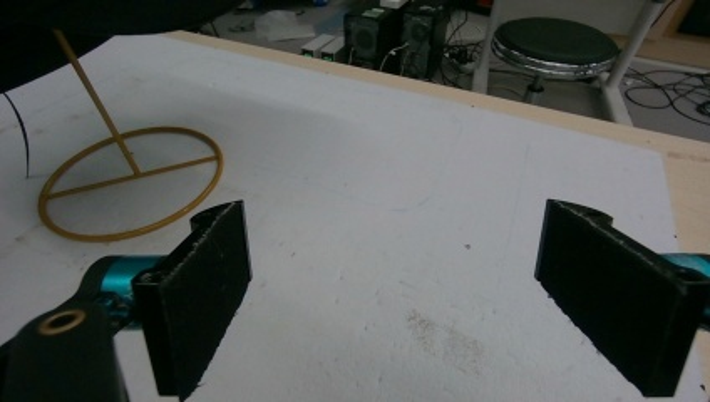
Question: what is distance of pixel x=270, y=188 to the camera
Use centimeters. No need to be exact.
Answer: Roughly 33 cm from the viewpoint.

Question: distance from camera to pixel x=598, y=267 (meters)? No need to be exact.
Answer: Pixel x=598, y=267 sits about 0.08 m away.

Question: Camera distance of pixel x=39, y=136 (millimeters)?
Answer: Close to 393 mm.

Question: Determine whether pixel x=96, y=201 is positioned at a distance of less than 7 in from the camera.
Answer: no

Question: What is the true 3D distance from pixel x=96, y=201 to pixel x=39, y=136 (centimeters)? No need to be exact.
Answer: About 15 cm.

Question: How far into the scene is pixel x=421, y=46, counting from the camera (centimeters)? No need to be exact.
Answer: Pixel x=421, y=46 sits about 163 cm away.

